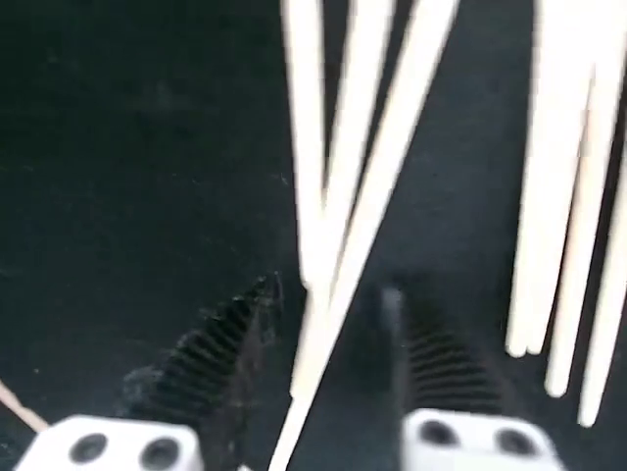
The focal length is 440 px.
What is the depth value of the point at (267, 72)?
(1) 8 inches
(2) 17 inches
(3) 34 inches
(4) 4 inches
4
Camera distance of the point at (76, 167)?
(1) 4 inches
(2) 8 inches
1
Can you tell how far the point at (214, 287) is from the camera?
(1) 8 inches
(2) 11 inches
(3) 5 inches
3
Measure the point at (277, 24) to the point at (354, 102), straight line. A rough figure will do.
1 inch.
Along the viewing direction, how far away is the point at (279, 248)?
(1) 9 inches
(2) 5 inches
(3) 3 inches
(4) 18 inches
2
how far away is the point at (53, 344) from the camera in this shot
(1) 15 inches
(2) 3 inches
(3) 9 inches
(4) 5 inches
4
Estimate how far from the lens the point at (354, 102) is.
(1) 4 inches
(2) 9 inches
1
